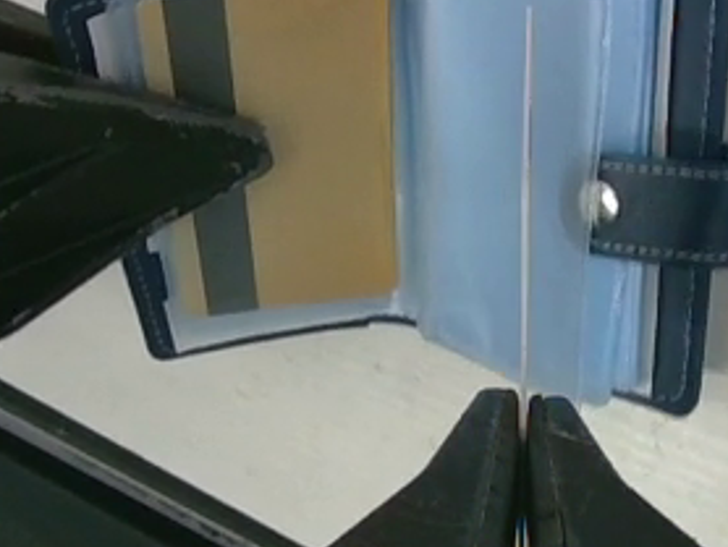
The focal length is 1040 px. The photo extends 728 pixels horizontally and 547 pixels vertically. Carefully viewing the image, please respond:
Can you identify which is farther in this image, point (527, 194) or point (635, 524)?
point (527, 194)

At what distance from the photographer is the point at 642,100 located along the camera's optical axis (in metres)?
0.20

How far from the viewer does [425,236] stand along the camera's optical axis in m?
0.25

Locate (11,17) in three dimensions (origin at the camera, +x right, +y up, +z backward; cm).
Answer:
(-7.2, 5.3, -22.9)

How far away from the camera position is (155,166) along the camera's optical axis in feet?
0.74

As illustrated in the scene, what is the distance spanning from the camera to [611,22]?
0.661 ft

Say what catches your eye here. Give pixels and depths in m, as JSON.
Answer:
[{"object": "holder", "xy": [666, 160], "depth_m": 0.203}, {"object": "snap button", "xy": [606, 202], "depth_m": 0.208}]

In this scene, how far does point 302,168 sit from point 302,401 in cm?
10.7

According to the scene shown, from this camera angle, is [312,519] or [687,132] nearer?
[687,132]

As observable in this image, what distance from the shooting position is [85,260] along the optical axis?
0.760ft

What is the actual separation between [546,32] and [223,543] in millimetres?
227

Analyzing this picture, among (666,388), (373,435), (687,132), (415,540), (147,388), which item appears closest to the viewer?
(415,540)

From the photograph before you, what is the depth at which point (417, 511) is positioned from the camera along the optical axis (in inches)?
3.82

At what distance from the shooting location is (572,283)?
22.2 centimetres

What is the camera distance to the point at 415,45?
229 millimetres

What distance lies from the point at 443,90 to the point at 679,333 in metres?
0.07

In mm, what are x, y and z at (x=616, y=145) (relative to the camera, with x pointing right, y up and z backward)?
(52, 26, -208)

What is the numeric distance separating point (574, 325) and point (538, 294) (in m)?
0.01
